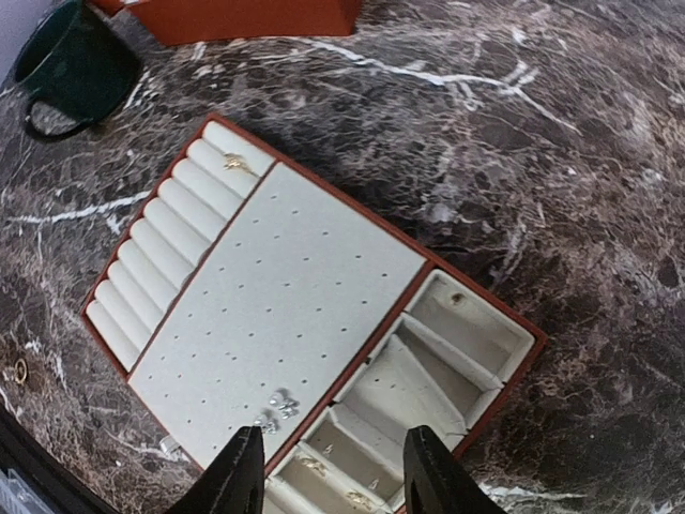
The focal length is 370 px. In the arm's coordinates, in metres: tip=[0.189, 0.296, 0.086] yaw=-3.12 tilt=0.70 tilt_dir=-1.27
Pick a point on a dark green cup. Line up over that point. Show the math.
Dark green cup: pixel (75, 66)
Spot straight below the gripper: (369, 403)
Gap right in the image ≈ -0.199 m
Gap up in the image ≈ 0.214 m
Image right, in the arm's axes = (cos(yaw), sin(yaw)) = (cos(-3.12), sin(-3.12)) = (-1.000, -0.022)
Image up, in the arm's axes = (-sin(yaw), cos(yaw)) = (0.022, -1.000)
Move = gap right · image right + gap up · image up = -0.199 · (-1.000, -0.022) + 0.214 · (0.022, -1.000) = (0.204, -0.210) m
Target = tip + move = (0.189, 0.296) + (0.204, -0.210) = (0.393, 0.086) m
Distance to move = √(0.204² + (-0.210)²) = 0.293 m
Already lined up (within 0.02 m)? 0.293 ≥ 0.02, so no
